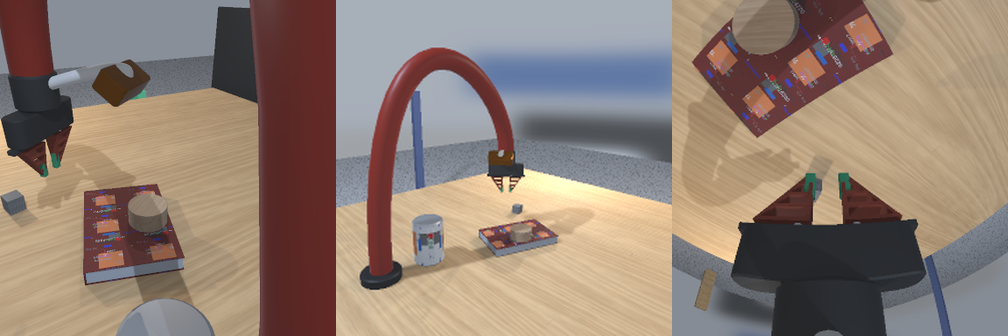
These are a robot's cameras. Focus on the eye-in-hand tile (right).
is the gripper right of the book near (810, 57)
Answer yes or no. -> Yes.
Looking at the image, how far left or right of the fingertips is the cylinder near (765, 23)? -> Left: 54 millimetres.
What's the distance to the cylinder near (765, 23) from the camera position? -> Approx. 144 millimetres.
